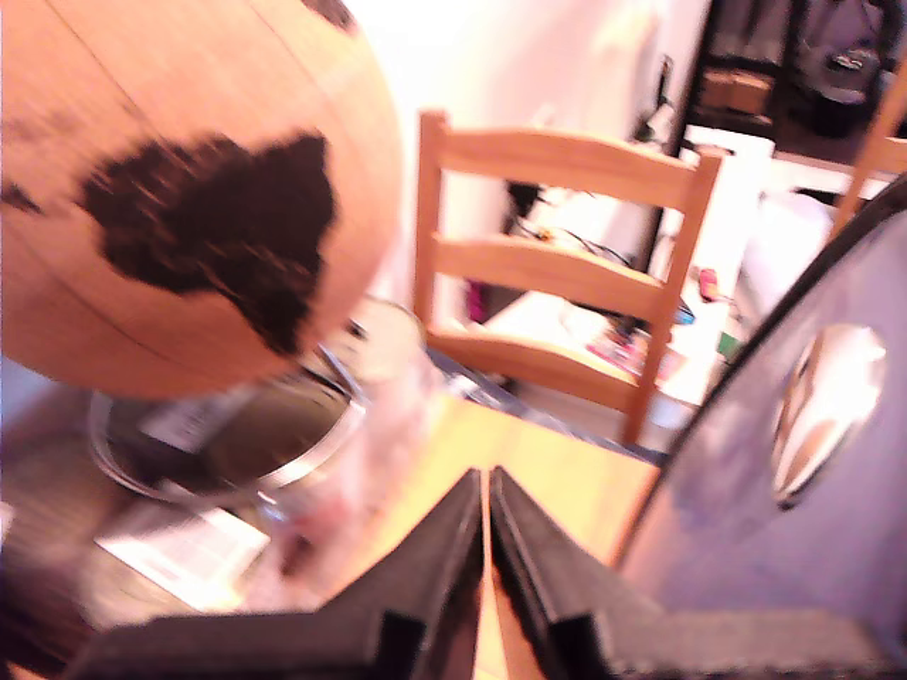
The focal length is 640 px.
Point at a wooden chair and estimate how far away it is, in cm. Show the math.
Position in the image: (559, 269)
Opposite edges: (415, 261), (679, 297)
Apparent span = sqrt((679 - 415)**2 + (297 - 261)**2) = 266 px
Actual span ~ 30.9 cm
Distance from the camera = focal length * actual span / apparent span = 640 * 30.9 / 266 = 74.3 cm
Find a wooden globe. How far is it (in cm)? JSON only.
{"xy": [199, 184], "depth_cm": 24.0}
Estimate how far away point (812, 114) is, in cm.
257.5
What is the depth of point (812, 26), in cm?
247.4
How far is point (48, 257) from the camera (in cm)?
23.5
